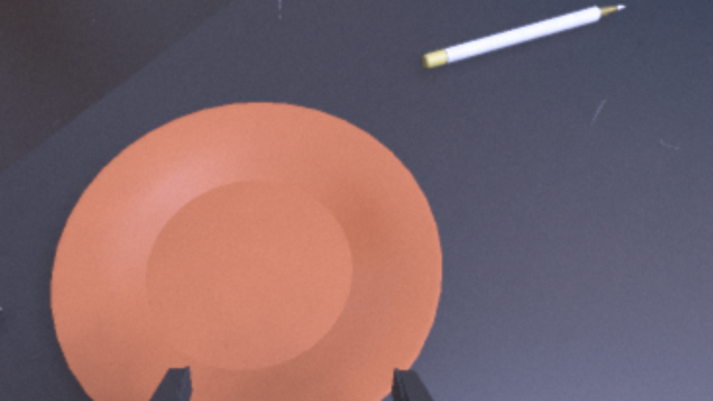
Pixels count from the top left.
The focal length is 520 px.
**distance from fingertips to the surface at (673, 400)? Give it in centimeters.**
Approximately 18.8cm

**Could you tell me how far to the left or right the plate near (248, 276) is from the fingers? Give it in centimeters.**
2.3cm left

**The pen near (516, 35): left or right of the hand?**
Right

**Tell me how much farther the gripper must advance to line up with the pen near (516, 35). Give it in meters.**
Approximately 0.229m

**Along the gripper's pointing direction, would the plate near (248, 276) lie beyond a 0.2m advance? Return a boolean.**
False

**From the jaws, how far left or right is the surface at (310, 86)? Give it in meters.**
0.011m right

